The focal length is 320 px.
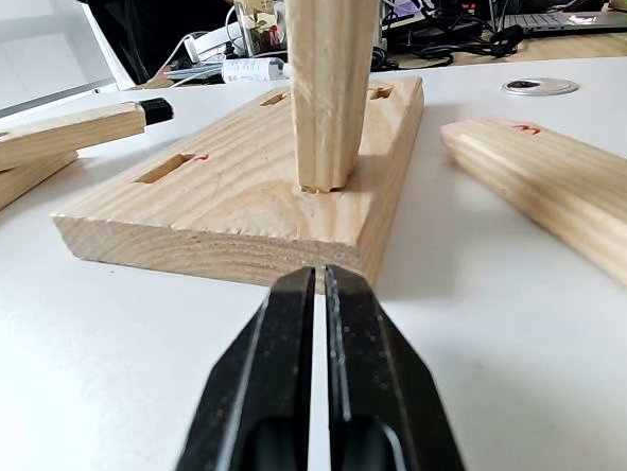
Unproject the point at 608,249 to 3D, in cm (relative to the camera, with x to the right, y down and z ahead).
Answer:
(9.8, 0.5, 10.5)

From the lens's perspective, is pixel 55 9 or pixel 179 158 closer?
pixel 179 158

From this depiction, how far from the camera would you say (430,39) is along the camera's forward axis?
62.1 cm

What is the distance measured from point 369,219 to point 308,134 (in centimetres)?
4.0

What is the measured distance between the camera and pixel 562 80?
0.984ft

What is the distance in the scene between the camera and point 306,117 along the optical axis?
0.121 meters

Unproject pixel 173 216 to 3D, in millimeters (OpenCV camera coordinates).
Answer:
(-58, -8, 136)

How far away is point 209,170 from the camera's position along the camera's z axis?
174 mm

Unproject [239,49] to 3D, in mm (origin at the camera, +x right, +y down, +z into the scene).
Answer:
(-150, -376, 681)

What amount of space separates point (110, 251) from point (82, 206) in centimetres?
2.7

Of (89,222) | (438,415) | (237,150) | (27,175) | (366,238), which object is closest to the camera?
(438,415)

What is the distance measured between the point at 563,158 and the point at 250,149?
15.6cm

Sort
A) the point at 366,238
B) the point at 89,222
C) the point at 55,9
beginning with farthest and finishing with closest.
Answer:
the point at 55,9
the point at 89,222
the point at 366,238

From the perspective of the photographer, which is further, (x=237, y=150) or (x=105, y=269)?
(x=237, y=150)

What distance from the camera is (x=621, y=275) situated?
0.338 feet

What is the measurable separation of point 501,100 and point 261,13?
47.4 centimetres

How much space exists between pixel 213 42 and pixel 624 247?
31.37 inches

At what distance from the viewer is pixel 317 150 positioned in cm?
12.7

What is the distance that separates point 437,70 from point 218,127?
303mm

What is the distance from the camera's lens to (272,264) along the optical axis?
4.86 inches

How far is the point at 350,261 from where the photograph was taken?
0.363 ft

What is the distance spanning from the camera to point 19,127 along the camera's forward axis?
0.258 m

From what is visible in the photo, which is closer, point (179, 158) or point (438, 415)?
point (438, 415)
